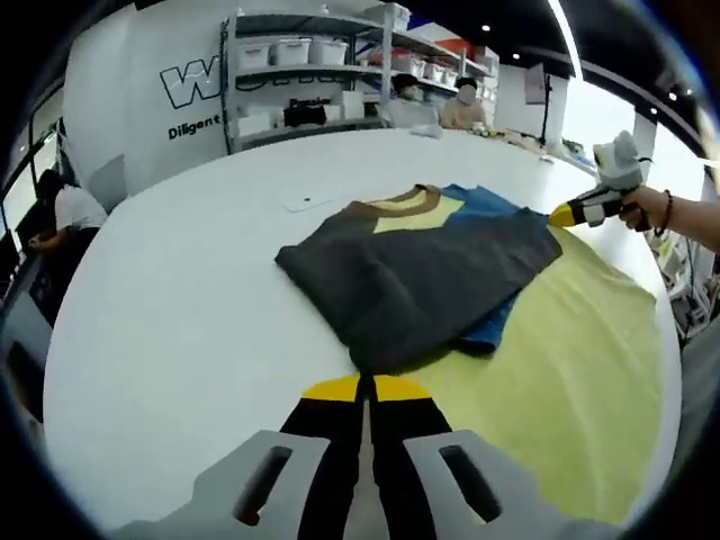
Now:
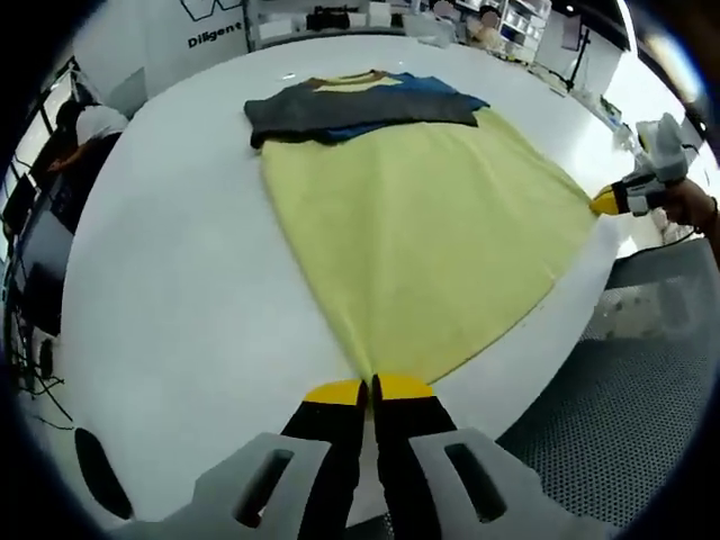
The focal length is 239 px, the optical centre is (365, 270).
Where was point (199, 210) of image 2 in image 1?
out of view
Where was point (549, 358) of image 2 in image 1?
out of view
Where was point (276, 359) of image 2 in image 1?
out of view
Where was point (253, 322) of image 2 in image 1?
out of view
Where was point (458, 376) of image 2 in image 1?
out of view
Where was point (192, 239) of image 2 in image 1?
out of view
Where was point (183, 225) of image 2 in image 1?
out of view
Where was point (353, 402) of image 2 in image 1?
on the gripper
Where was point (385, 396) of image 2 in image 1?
on the gripper
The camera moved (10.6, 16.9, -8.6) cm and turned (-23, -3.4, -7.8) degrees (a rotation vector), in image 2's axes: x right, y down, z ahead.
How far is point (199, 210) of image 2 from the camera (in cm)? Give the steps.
In image 1: out of view, so can't triangulate
Depth by eye ≈ 17.1 cm
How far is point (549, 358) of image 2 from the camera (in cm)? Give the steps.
In image 1: out of view, so can't triangulate
Depth by eye ≈ 12.8 cm
